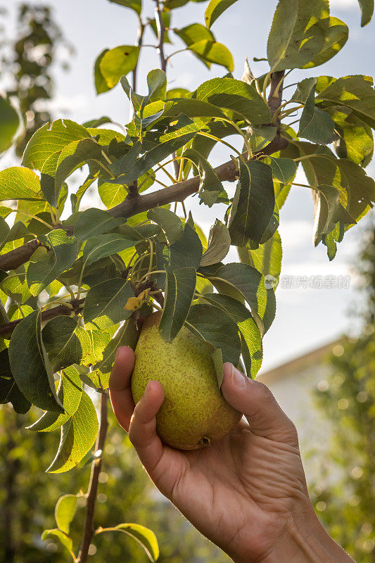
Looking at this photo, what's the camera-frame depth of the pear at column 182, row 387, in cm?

Approximately 55.3 centimetres

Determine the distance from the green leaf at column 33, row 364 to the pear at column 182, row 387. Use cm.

Approximately 10.1 centimetres

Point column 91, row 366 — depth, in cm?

Approximately 60.2 centimetres

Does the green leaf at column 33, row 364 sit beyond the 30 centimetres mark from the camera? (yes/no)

Yes

